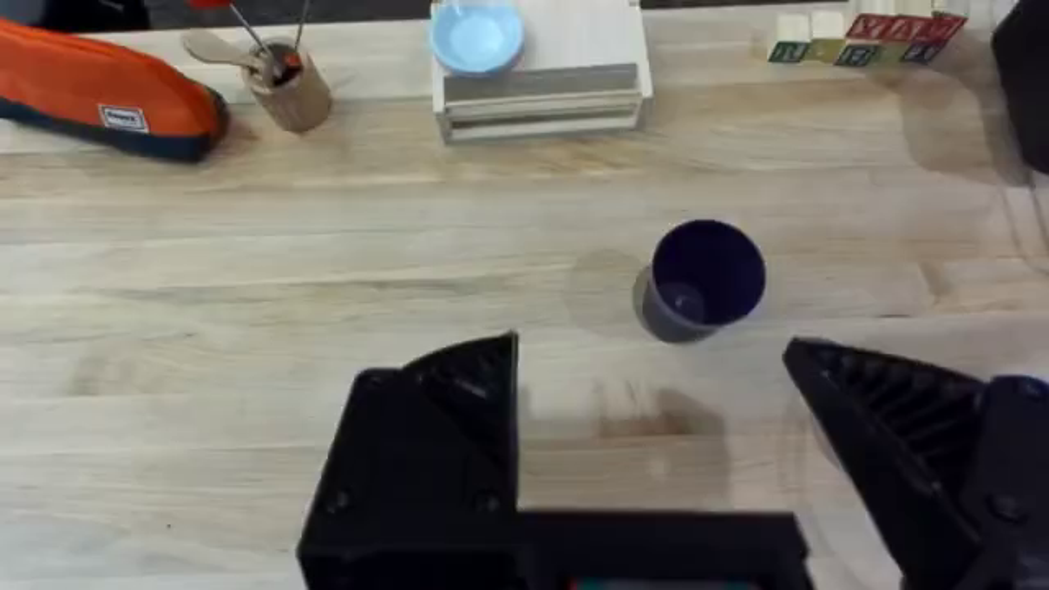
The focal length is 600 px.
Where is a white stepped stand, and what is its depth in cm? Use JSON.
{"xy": [541, 82], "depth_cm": 51.7}
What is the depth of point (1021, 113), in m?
0.49
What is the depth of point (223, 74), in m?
0.58
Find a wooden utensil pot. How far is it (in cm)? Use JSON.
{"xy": [294, 90], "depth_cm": 50.9}
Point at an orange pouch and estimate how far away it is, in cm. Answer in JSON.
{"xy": [99, 99], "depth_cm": 50.3}
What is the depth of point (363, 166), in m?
0.55
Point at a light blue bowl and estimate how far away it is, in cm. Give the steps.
Position in the image: (477, 33)
Edges: (430, 38), (523, 38)
Apparent span = 523 − 430 = 93 px
Real span ≈ 7.8 cm
Depth = focal length × real span ÷ apparent span = 600 × 7.8 ÷ 93 = 50.3 cm
